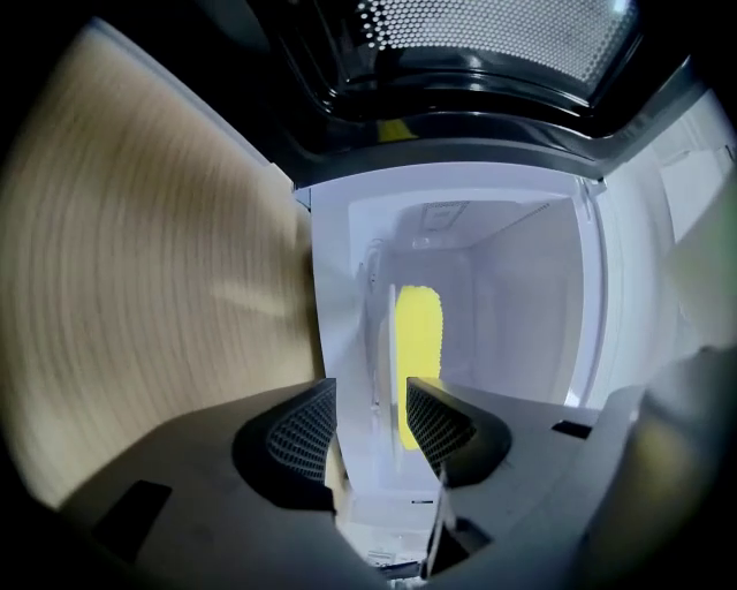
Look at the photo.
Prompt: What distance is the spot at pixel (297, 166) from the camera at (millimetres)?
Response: Approximately 82 millimetres

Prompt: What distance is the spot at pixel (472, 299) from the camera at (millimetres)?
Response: Approximately 330 millimetres

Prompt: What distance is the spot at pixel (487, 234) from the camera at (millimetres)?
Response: Approximately 238 millimetres

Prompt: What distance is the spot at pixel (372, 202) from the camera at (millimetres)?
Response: Approximately 111 millimetres

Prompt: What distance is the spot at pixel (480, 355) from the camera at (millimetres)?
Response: Approximately 310 millimetres

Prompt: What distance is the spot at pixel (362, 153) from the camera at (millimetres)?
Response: Approximately 79 millimetres

